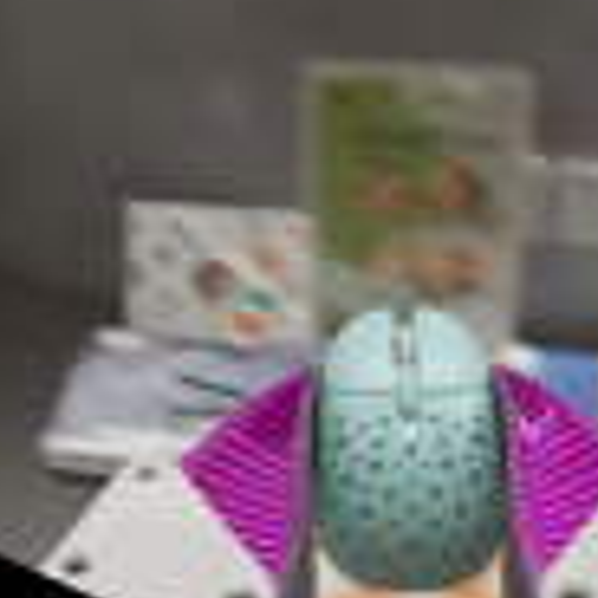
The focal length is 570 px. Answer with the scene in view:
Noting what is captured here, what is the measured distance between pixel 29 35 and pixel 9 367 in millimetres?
425

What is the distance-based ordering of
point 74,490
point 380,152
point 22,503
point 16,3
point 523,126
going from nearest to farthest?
1. point 22,503
2. point 74,490
3. point 523,126
4. point 380,152
5. point 16,3

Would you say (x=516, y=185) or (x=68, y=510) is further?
(x=516, y=185)

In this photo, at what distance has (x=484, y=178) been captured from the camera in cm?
51.2

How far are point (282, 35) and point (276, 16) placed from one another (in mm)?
24

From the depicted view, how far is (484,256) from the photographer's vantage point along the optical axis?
544mm

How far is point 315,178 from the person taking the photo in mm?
552

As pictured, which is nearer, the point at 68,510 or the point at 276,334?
the point at 68,510

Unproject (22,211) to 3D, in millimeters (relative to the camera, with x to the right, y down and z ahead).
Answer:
(-400, -101, 743)

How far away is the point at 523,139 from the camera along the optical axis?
0.487m

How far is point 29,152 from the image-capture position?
0.706 m

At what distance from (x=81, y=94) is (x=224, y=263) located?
0.284 m

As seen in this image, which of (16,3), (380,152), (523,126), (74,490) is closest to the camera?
(74,490)

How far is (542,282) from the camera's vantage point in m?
0.620

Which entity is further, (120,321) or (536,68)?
(120,321)

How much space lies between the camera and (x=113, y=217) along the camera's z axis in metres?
0.708

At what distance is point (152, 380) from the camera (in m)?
0.566

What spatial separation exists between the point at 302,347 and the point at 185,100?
0.313 metres

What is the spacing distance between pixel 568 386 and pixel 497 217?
0.193m

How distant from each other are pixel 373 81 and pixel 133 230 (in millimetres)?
327

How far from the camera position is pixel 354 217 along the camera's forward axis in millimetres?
559

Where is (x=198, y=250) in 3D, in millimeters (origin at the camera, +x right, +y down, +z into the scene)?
(-116, -52, 648)

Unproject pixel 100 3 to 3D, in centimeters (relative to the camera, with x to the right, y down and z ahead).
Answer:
(-26.0, -34.3, 60.5)
